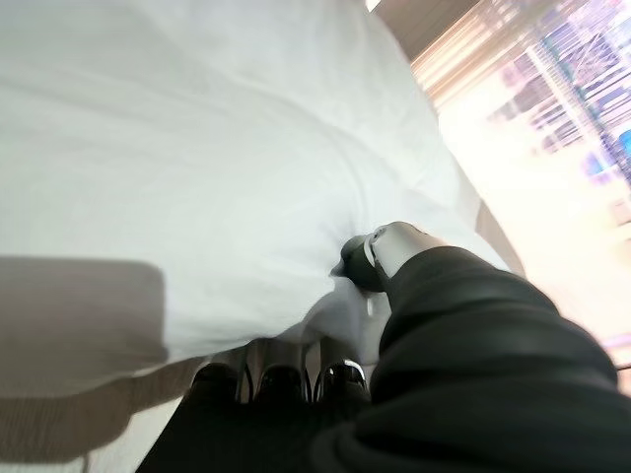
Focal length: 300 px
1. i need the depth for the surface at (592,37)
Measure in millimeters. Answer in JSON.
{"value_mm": 1898}
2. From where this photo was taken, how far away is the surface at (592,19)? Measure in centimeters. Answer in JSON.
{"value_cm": 186.7}
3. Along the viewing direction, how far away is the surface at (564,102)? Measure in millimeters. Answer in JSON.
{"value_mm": 2112}
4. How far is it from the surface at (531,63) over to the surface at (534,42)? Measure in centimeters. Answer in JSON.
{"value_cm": 12.9}
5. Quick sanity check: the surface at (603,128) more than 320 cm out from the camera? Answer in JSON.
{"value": false}
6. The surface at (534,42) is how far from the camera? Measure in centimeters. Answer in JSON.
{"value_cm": 211.4}
